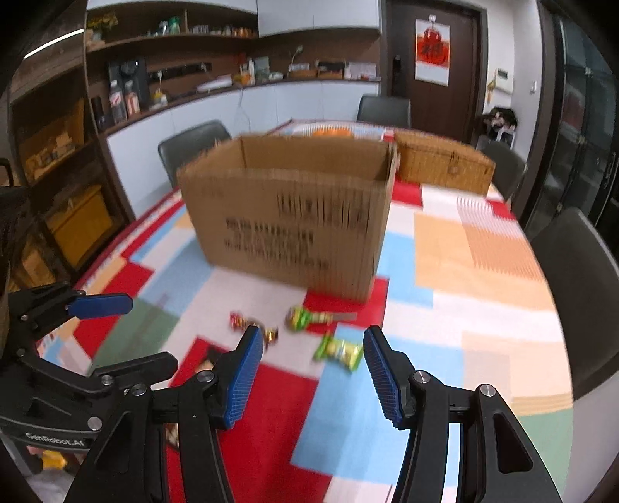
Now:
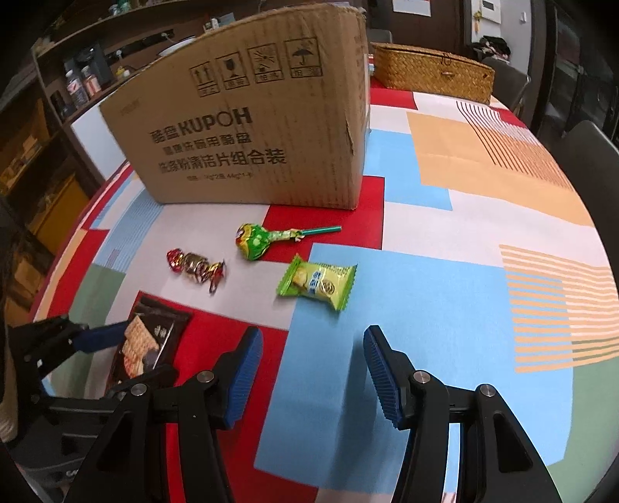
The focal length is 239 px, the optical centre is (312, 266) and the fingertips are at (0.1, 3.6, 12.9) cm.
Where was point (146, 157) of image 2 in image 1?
[214, 231]
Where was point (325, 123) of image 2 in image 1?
[360, 257]
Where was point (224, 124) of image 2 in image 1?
[291, 237]
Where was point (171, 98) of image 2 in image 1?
[254, 205]
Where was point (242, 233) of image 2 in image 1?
[293, 315]
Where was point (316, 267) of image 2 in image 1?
[340, 343]
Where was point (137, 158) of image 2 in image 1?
[206, 228]
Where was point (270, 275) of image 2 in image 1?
[309, 343]
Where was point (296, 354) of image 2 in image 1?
[323, 393]
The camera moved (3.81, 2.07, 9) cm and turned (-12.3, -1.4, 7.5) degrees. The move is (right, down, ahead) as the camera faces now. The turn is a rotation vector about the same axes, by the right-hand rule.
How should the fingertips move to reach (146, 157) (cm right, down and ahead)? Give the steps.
Same point in image 1: (214, 231)
Lens distortion: too large to triangulate
Estimated depth ≈ 17.0 cm
Right of the camera ≈ -16.0 cm
Down from the camera ≈ -10.5 cm
Offset = (right, down, depth) - fingertips = (-16.0, -10.5, 17.0) - (0.1, 3.6, 12.9) = (-16.1, -14.1, 4.1) cm
Would the fingertips close on that exact spot? no
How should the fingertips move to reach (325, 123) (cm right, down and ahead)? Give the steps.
Same point in image 1: (360, 257)
Lens distortion: too large to triangulate
Estimated depth ≈ 12.0 cm
Right of the camera ≈ 0.7 cm
Down from the camera ≈ -8.2 cm
Offset = (right, down, depth) - fingertips = (0.7, -8.2, 12.0) - (0.1, 3.6, 12.9) = (0.6, -11.8, -0.9) cm
Would the fingertips close on that exact spot? no
